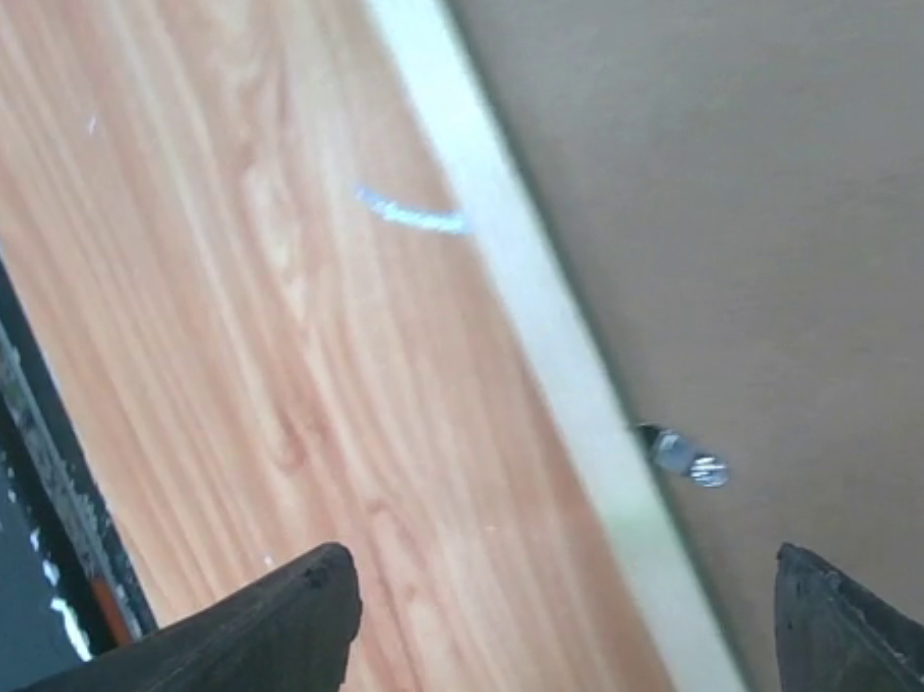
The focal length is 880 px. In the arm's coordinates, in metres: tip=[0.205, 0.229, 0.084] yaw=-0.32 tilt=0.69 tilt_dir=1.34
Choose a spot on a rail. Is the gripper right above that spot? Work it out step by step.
Rail: at (550, 328)
Spot straight below the gripper: (586, 493)
Error right in the image: about -0.008 m
Error up in the image: about 0.039 m
Image right, in the arm's axes = (cos(yaw), sin(yaw)) = (cos(-0.32), sin(-0.32)) = (0.949, -0.315)
Image up, in the arm's axes = (-sin(yaw), cos(yaw)) = (0.315, 0.949)
Move = error right * image right + error up * image up = -0.008 * (0.949, -0.315) + 0.039 * (0.315, 0.949) = (0.005, 0.040) m
Target = tip + move = (0.205, 0.229) + (0.005, 0.040) = (0.210, 0.269) m
Length of the move = sqrt(0.005^2 + 0.040^2) = 0.040 m
Lined up (within 0.02 m)? 0.040 >= 0.02, so no
